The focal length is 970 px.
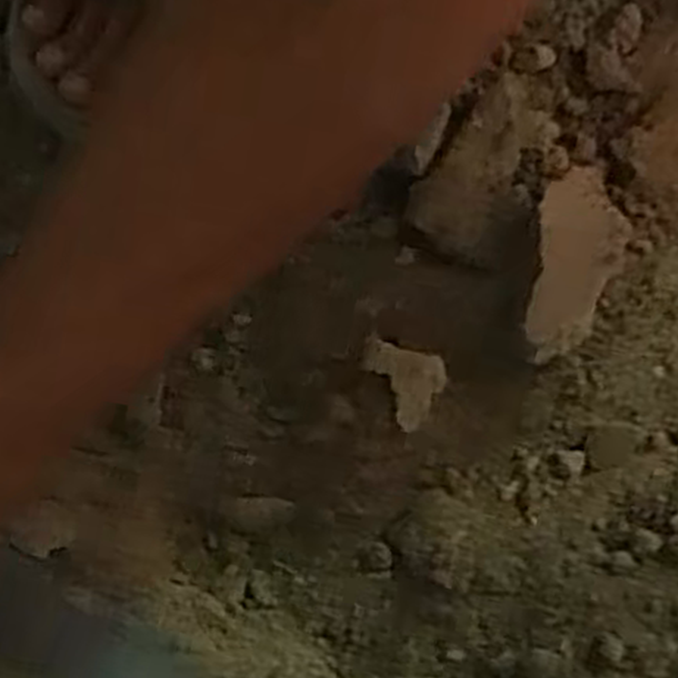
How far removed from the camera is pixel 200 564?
0.40 meters

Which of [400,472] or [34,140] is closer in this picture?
[400,472]

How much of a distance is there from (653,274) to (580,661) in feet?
0.51

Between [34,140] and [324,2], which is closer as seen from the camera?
[324,2]

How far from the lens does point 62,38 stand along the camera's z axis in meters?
0.46

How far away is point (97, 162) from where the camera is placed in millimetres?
287

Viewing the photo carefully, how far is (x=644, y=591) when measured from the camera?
0.35 m

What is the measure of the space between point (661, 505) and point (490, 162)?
15.1 cm

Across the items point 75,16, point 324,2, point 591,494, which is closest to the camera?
point 324,2

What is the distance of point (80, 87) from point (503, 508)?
0.881 feet

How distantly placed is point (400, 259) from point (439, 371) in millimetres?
51

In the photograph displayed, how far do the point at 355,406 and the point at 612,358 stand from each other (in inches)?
3.95

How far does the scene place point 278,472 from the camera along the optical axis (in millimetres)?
410

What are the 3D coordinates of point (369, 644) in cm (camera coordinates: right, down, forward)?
(1.3, 12.2, 37.7)

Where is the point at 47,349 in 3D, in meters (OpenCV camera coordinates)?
(-0.085, 0.003, 0.279)

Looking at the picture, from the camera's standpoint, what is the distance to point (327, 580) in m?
0.39

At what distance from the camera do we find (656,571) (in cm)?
35.9

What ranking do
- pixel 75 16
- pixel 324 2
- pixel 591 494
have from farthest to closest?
pixel 75 16 → pixel 591 494 → pixel 324 2

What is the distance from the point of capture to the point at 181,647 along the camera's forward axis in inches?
14.44

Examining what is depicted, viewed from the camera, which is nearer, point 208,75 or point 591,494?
point 208,75

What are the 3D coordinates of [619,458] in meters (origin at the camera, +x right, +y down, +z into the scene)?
(0.106, 0.047, 0.386)

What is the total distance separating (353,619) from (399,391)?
0.09 m

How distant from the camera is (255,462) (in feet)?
1.36
